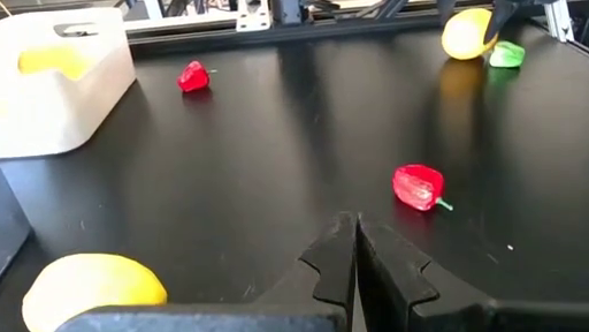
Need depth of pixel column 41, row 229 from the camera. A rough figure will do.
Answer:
around 289mm
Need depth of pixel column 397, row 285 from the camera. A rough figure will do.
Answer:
around 64mm
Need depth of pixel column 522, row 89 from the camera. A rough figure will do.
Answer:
around 383mm
